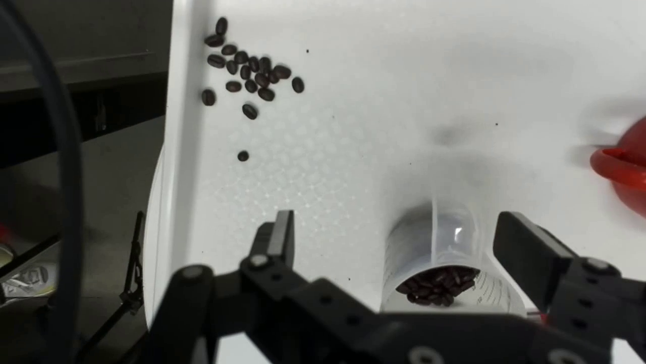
What's the camera's distance to point 178,270?
=> The camera is 11 cm from point 178,270.
How far is the white tray at pixel 323,166 from where the picture was taken?
=> Depth: 29 cm.
What's the depth of point 365,254 in this frame?
=> 31 cm.
Let me know the depth of point 530,39.
=> The depth is 24 cm.
Find the distance between point 475,168 and the camera.
=> It's about 27 cm away.
depth of point 283,289
=> Point 283,289 sits about 10 cm away.
Guess how far point 254,85 is from the lens.
=> It's 27 cm away.
How much distance separates the camera from point 104,182?
=> It's about 124 cm away.
